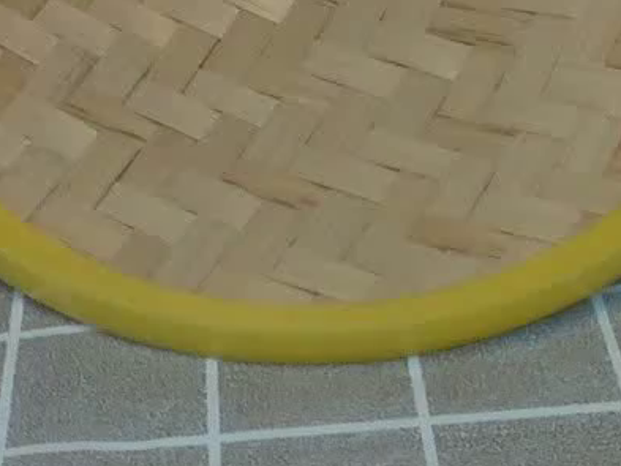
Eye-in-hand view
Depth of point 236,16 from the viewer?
418 mm
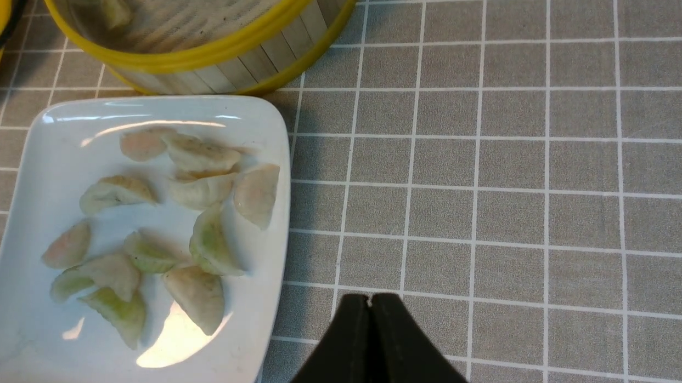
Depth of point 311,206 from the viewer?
389 mm
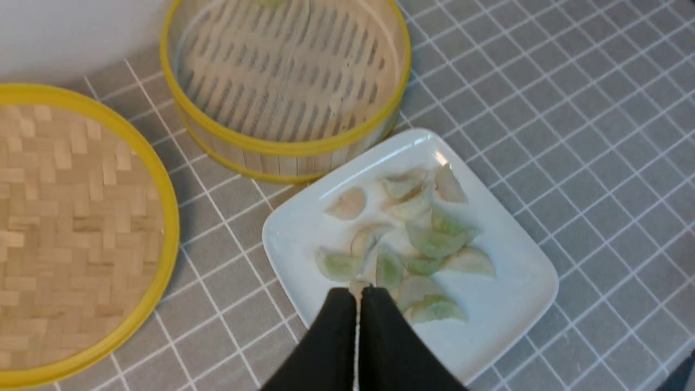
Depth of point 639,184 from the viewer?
577 mm
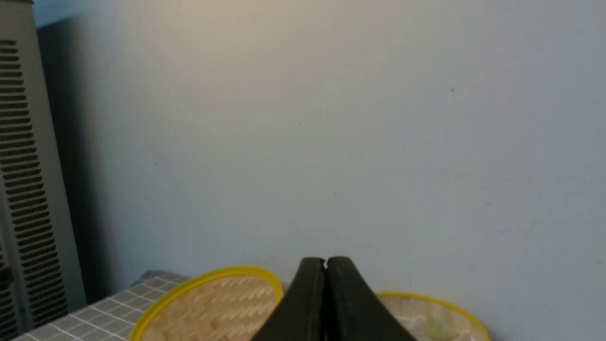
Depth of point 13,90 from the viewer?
897 mm
